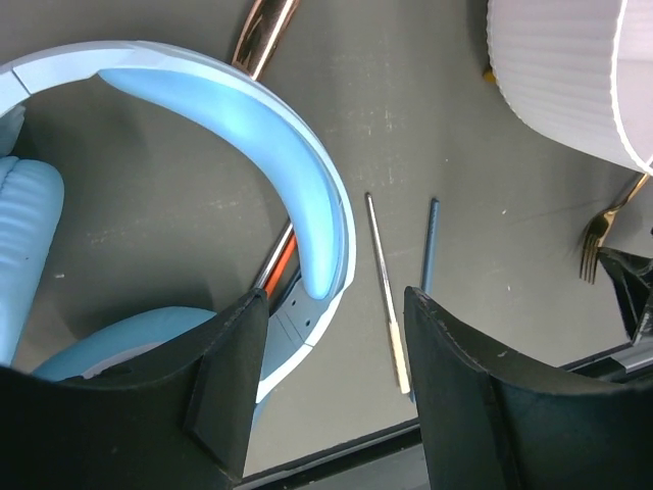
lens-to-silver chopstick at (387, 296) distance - 28.0 centimeters
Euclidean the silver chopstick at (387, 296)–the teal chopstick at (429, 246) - 4.5 centimeters
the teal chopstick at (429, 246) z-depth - 27.1 centimeters
